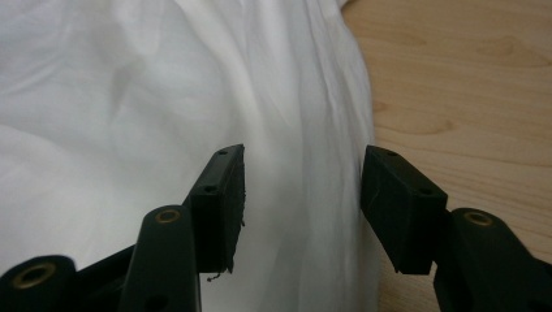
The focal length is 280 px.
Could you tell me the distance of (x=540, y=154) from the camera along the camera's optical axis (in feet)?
0.435

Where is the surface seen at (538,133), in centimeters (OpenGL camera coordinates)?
(12.9, 1.1, -13.8)

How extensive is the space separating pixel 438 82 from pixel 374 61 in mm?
37

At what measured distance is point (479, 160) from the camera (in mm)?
133

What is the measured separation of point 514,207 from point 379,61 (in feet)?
0.328

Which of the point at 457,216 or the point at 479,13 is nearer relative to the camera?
the point at 457,216

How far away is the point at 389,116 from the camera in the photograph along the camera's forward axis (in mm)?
148

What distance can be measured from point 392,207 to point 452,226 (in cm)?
1.4

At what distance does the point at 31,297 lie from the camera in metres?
0.049

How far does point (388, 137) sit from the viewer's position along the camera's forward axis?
142 millimetres

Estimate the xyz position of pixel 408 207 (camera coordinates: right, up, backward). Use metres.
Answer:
(0.033, -0.013, -0.069)

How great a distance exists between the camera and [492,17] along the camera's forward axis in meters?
0.180

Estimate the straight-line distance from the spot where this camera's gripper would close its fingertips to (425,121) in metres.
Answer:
0.080

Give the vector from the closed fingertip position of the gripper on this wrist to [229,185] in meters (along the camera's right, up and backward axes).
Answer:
(-0.021, -0.001, 0.036)

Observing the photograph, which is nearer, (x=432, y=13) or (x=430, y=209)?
(x=430, y=209)

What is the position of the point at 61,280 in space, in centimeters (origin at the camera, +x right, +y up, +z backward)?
(-4.0, -2.3, -5.2)

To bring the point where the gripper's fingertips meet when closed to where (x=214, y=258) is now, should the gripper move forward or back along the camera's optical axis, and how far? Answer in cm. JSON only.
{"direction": "back", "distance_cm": 4.2}

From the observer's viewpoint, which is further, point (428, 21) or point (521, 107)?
point (428, 21)

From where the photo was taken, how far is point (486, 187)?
0.127 metres

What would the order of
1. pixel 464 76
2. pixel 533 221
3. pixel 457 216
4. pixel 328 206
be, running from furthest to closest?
pixel 464 76 → pixel 533 221 → pixel 328 206 → pixel 457 216

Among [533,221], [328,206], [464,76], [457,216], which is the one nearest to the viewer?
[457,216]

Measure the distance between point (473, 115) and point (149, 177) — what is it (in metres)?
0.157

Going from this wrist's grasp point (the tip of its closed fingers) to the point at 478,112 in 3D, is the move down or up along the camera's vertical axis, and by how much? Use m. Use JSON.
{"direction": "up", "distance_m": 0.029}

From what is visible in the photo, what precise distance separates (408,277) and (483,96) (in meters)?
0.110

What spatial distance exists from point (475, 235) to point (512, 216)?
0.083 m

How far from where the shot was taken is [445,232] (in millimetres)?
67

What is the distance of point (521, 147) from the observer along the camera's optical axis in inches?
5.32
